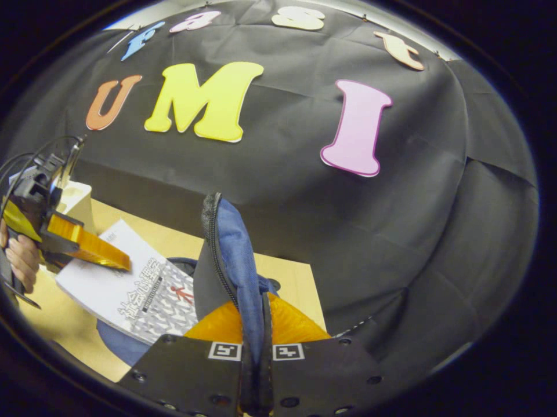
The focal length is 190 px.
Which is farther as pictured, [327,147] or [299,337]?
[327,147]

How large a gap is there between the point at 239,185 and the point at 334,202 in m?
0.27

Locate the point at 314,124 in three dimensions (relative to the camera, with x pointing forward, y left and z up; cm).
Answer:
(44.5, -9.7, 24.6)

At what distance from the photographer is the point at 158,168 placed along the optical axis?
51.3 centimetres

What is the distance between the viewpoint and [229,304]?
110 millimetres

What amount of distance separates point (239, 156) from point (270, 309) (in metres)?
0.46

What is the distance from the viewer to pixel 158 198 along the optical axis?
544 mm

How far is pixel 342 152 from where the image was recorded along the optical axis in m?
0.45

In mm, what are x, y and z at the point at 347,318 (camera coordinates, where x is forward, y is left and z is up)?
(639, -313, -513)

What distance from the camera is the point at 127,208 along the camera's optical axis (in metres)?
0.57

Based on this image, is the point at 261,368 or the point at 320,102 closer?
the point at 261,368

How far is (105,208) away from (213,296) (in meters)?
0.77

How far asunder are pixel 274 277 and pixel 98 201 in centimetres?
83.5

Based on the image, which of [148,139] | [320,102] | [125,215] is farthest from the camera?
[125,215]

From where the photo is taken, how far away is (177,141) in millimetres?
491

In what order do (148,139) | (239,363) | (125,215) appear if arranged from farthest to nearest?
(125,215), (148,139), (239,363)

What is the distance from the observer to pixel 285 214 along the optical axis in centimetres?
53.6

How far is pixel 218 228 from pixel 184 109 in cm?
54.3

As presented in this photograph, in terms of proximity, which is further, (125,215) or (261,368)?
(125,215)

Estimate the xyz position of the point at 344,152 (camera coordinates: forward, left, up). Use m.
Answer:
(0.449, -0.170, 0.164)

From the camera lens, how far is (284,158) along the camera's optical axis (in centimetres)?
48.0

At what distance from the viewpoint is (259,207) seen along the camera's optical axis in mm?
531

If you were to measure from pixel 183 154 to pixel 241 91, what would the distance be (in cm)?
27.4
